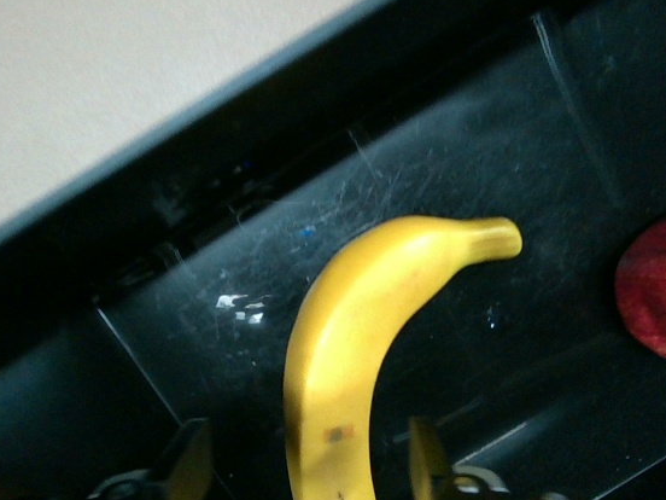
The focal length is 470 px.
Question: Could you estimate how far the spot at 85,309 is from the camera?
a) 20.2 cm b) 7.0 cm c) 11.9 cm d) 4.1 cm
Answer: a)

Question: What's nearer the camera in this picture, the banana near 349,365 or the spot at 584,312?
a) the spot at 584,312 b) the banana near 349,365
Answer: b)

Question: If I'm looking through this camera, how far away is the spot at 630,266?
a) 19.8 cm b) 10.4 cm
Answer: a)

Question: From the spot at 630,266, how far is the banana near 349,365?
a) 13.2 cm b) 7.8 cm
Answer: a)

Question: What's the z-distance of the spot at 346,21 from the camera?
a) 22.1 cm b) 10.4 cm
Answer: b)

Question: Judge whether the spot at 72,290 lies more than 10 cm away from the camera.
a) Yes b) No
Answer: a)

